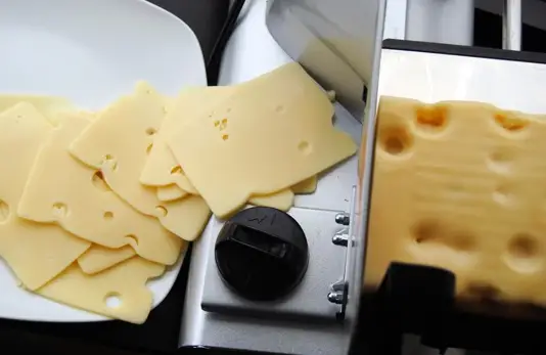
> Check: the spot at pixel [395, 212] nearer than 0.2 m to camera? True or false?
false
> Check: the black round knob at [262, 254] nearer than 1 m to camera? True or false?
true
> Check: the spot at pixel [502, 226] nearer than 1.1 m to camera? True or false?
true
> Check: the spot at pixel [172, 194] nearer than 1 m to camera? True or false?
true
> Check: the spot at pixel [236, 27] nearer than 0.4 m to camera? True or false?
false
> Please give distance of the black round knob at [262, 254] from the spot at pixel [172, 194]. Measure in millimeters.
roughly 110 mm
